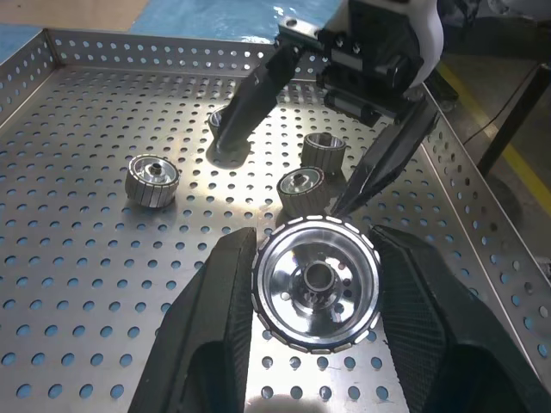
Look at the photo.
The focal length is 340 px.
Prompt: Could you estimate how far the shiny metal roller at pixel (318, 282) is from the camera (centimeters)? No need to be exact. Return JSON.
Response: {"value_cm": 9}

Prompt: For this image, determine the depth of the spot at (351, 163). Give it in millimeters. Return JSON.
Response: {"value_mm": 298}

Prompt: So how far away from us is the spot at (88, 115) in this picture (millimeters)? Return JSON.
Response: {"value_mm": 321}

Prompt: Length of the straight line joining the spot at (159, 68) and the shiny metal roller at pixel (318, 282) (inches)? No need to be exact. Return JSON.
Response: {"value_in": 15}

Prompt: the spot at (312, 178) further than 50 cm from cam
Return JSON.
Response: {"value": false}

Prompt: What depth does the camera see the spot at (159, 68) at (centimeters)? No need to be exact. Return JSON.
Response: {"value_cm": 39}

